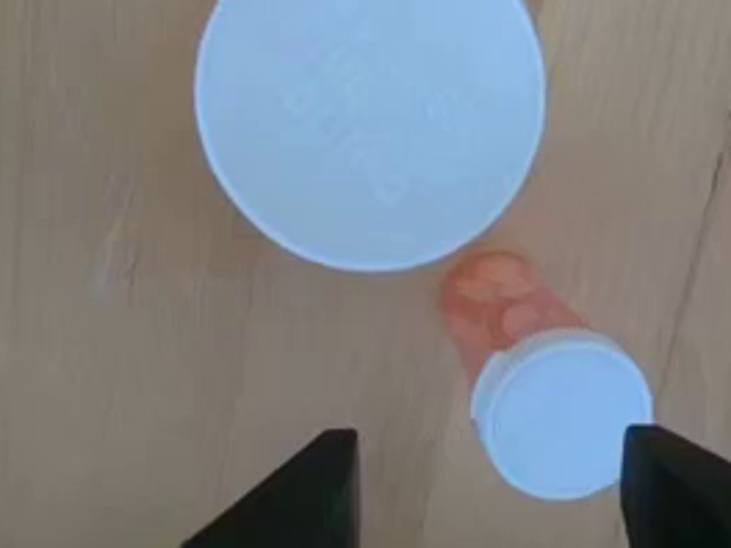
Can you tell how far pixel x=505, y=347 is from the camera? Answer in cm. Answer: 13.9 centimetres.
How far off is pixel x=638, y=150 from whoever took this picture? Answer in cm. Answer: 18.4 centimetres.
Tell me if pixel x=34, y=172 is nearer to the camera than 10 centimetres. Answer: No.
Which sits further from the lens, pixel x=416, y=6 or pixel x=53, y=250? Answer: Pixel x=53, y=250.
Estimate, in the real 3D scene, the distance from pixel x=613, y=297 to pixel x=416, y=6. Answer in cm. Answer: 10.2 centimetres.
